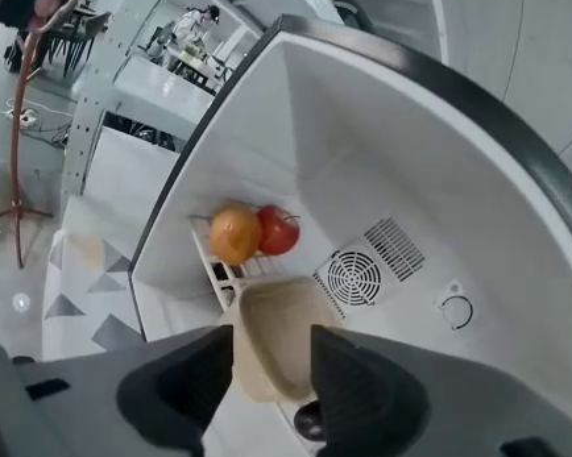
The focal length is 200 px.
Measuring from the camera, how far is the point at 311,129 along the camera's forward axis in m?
0.250

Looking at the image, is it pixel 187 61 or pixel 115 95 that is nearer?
pixel 115 95

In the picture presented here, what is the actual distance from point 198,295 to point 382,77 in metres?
0.442

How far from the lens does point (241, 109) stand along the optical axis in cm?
18.2

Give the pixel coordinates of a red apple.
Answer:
[276, 231]

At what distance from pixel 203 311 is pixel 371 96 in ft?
1.408

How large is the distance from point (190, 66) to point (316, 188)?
2448 millimetres

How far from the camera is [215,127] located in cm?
18.3

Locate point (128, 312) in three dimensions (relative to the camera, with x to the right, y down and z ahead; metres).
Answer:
(-0.287, 0.156, 0.286)

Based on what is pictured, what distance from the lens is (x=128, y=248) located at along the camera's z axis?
38.0cm

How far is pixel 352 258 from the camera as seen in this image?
0.290m

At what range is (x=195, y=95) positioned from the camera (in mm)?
633

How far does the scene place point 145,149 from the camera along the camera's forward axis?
804 millimetres

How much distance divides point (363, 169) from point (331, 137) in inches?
2.69

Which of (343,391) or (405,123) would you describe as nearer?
(343,391)

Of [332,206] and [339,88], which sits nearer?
[339,88]

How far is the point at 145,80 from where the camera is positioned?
14.99 inches

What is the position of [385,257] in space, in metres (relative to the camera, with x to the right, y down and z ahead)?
(0.143, 0.041, 0.270)
